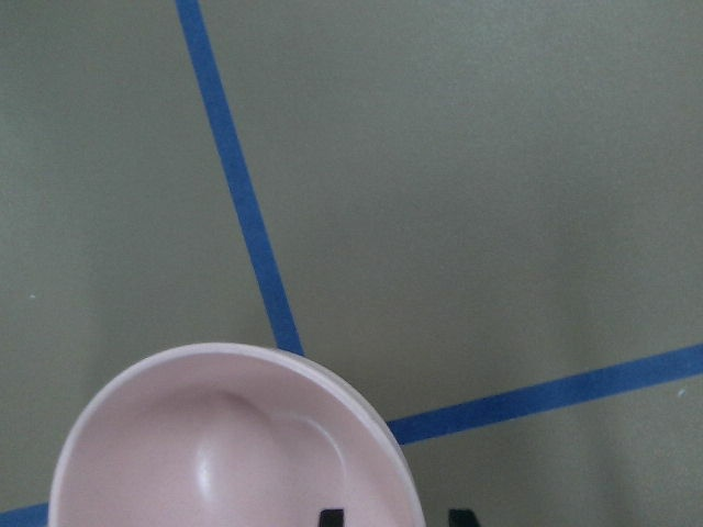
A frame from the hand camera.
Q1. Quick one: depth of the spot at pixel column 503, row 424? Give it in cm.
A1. 19.3 centimeters

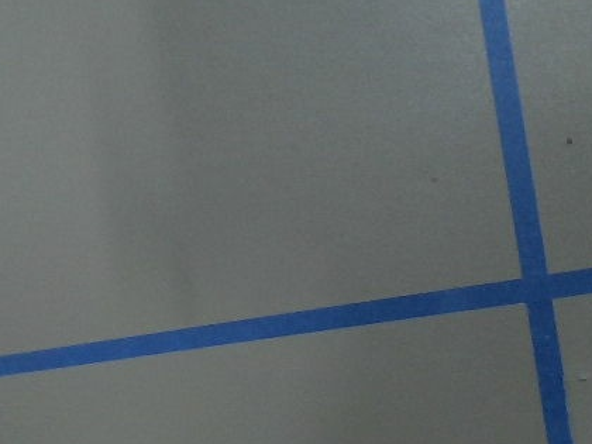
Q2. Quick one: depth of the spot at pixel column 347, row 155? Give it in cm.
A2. 29.4 centimeters

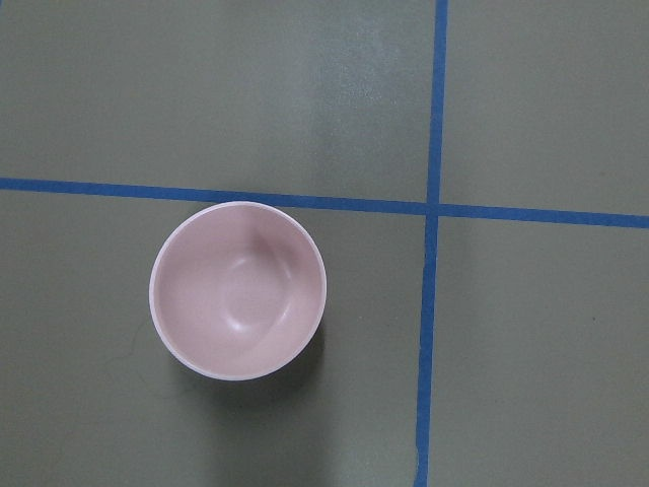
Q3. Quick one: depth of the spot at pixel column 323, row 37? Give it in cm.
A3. 41.0 centimeters

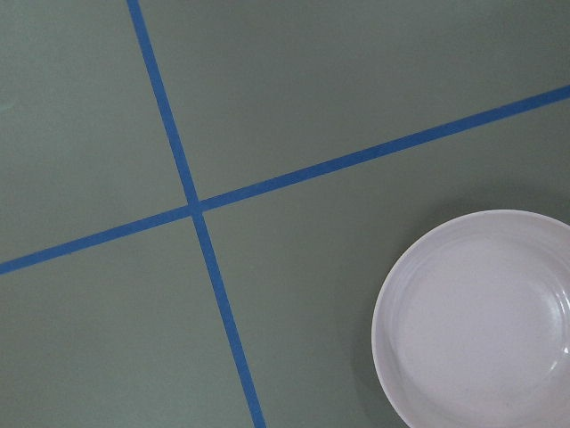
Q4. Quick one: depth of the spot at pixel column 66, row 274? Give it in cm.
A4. 36.3 centimeters

